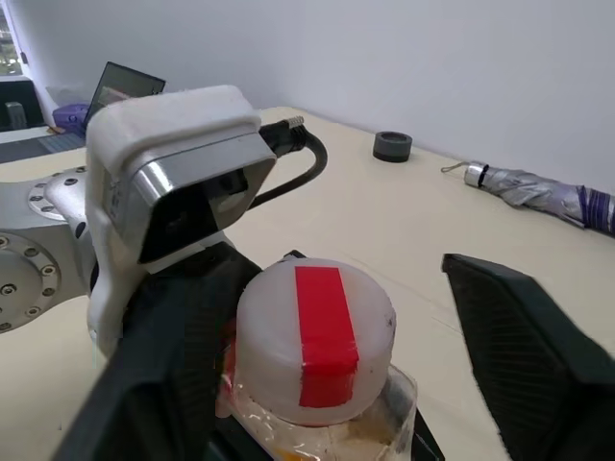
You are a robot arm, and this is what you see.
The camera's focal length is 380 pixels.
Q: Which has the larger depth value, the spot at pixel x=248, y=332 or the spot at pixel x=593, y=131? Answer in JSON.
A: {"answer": "spot at pixel x=593, y=131"}
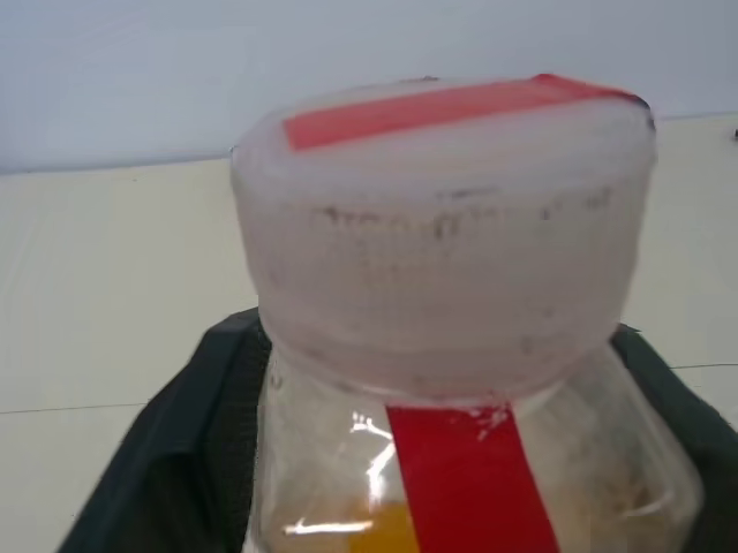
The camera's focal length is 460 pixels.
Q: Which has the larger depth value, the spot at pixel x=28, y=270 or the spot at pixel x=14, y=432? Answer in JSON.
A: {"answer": "spot at pixel x=28, y=270"}
